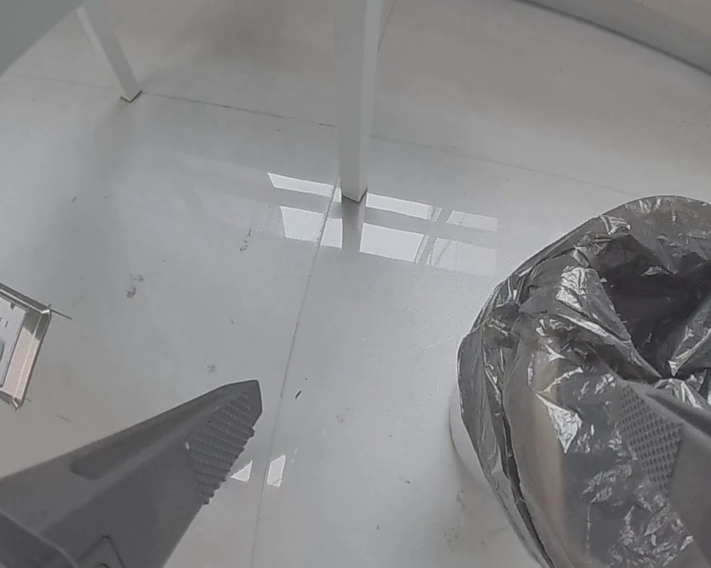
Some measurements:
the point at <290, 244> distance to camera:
424 mm.
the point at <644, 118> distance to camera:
510 mm.
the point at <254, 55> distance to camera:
515 mm.
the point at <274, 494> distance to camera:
346 mm.
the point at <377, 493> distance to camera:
348 mm.
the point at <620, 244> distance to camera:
164 mm.
